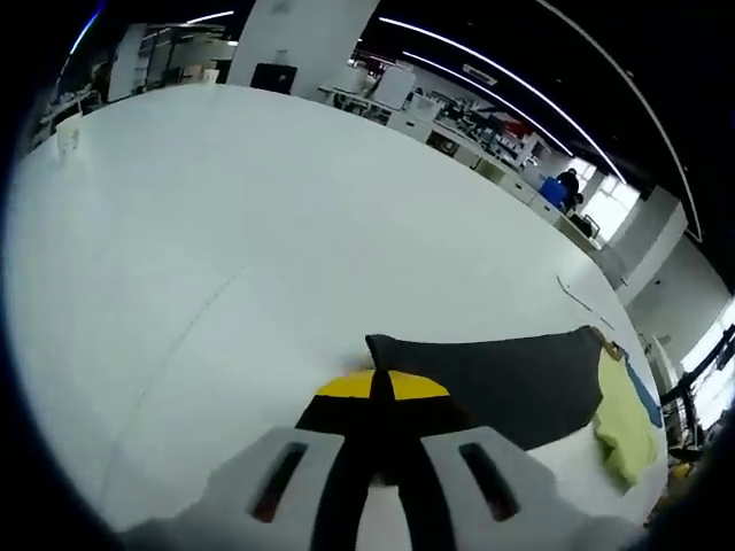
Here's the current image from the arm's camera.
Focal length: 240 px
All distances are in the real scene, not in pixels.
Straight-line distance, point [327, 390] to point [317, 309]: 0.068 m.
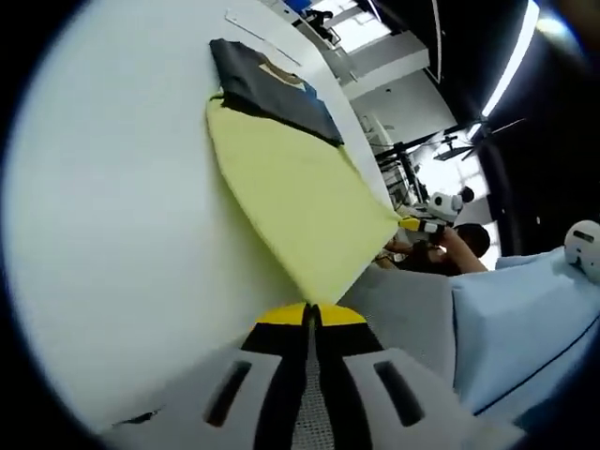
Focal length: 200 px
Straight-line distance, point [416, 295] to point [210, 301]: 0.273 m.
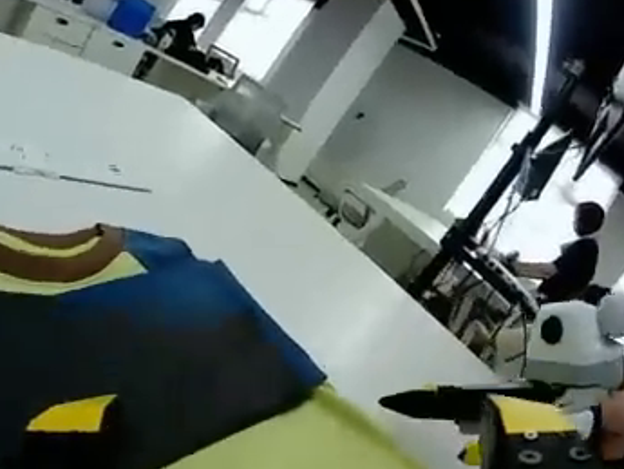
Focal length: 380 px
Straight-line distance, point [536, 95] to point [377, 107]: 2.109 m.
